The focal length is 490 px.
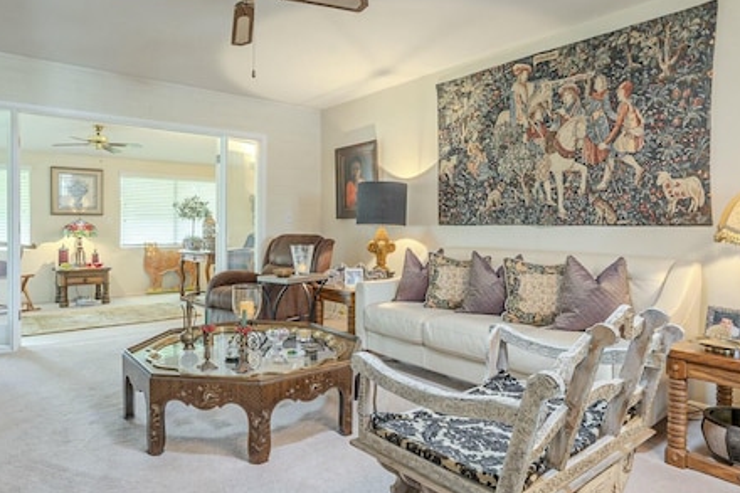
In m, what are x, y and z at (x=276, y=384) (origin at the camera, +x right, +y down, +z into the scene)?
(-0.43, 0.63, 2.22)

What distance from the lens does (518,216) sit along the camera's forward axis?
3.83 meters

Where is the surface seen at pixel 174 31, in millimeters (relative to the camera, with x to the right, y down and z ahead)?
(-1399, -1532, 3323)

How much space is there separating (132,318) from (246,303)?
360 centimetres

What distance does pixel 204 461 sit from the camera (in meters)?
2.18

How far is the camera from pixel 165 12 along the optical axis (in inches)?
119

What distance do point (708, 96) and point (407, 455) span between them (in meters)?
2.75

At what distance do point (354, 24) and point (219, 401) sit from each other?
2553mm

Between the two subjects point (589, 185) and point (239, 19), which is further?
point (589, 185)

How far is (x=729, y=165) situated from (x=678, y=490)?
1.79 m

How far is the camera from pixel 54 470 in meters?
2.05

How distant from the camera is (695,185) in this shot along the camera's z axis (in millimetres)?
3004

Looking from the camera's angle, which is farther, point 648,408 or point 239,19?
point 239,19

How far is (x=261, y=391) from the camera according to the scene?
85.6 inches

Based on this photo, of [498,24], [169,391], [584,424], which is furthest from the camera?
[498,24]

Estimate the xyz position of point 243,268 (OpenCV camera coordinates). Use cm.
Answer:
(-142, 24, 530)

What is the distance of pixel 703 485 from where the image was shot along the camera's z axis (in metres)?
2.23

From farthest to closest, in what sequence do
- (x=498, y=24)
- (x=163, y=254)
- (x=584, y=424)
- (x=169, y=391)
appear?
(x=163, y=254), (x=498, y=24), (x=169, y=391), (x=584, y=424)

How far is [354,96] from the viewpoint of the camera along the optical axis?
5.17m

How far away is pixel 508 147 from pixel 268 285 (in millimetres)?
2360

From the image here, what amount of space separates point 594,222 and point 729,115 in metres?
0.93

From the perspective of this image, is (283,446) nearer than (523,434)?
No

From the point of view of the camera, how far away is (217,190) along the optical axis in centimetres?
512
